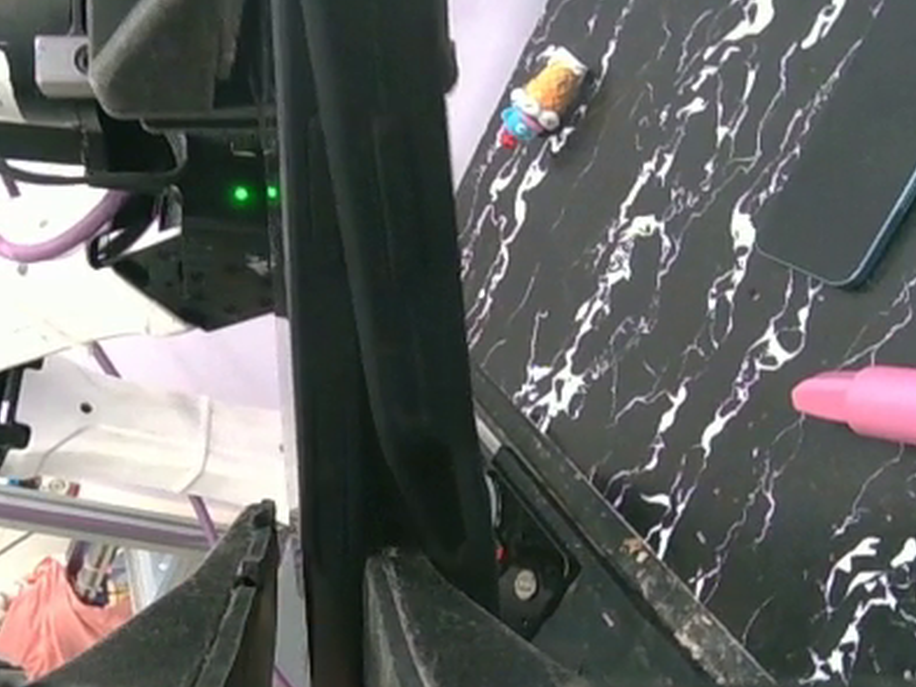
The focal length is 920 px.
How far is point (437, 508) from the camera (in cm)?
12.2
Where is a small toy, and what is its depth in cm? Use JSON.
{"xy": [537, 110], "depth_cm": 66.8}
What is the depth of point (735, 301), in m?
0.504
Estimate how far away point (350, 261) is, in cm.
11.0
